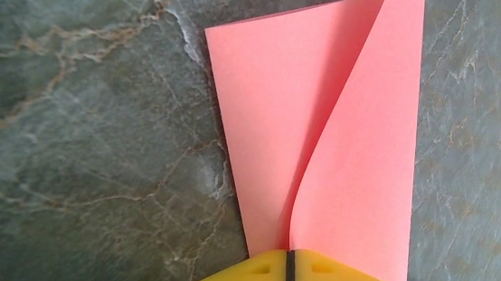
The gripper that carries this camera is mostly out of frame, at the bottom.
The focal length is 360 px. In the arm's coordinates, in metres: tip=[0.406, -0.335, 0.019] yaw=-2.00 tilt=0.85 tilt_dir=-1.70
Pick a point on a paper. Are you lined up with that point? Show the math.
Paper: at (318, 81)
Going straight down, the gripper lands at: (280, 262)
Offset right in the picture ≈ 0.012 m
Offset up in the picture ≈ 0.047 m
Picture right, in the arm's axes = (cos(yaw), sin(yaw)) = (cos(-2.00), sin(-2.00)) = (-0.416, -0.909)
Picture up, in the arm's axes = (-sin(yaw), cos(yaw)) = (0.909, -0.416)
Move = offset right × picture right + offset up × picture up = 0.012 × (-0.416, -0.909) + 0.047 × (0.909, -0.416) = (0.038, -0.030) m
Target = tip + move = (0.406, -0.335) + (0.038, -0.030) = (0.444, -0.365) m
Distance to move = √(0.038² + (-0.030)²) = 0.048 m
Lined up (within 0.02 m)? 0.048 ≥ 0.02, so no
